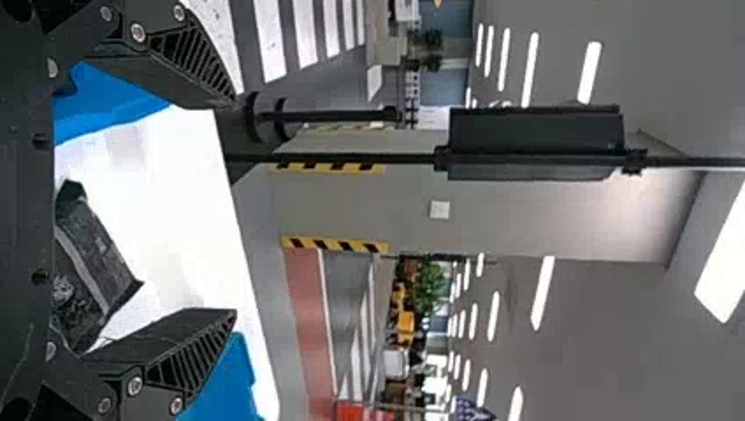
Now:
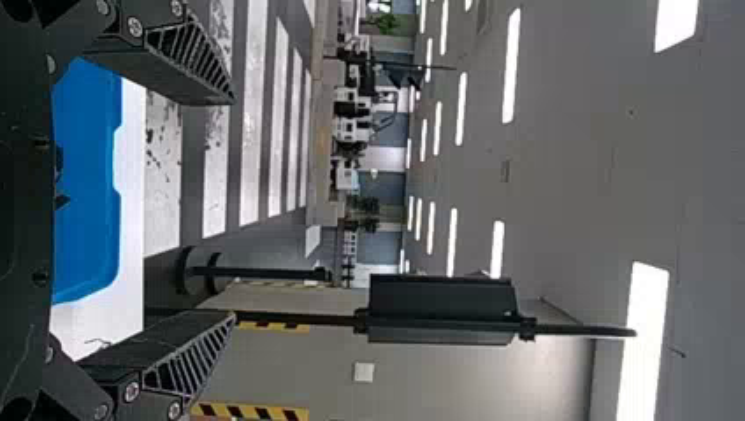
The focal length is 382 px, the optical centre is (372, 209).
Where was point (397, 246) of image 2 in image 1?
[463, 85]
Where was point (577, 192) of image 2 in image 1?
out of view
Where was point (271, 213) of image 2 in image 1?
[330, 52]
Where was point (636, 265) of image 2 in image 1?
out of view
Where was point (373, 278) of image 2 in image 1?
[453, 112]
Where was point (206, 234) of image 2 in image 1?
[268, 78]
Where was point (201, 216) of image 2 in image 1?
[260, 59]
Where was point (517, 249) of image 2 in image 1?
[614, 76]
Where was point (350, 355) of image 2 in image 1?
[426, 193]
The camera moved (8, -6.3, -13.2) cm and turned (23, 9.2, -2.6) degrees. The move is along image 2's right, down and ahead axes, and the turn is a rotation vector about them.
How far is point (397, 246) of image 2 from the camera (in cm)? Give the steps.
Match in image 1: (463, 85)
Lens distortion: small
With the camera's turn undone = (463, 85) rotated by (-23, -9.2, 2.6) degrees = (399, 246)
Disparity in x = 399 - 397 = 2 px, too small to triangulate
Depth ≈ 1307.8 cm
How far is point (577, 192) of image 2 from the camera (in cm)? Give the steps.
Match in image 1: out of view, so can't triangulate
Depth ≈ 289.5 cm
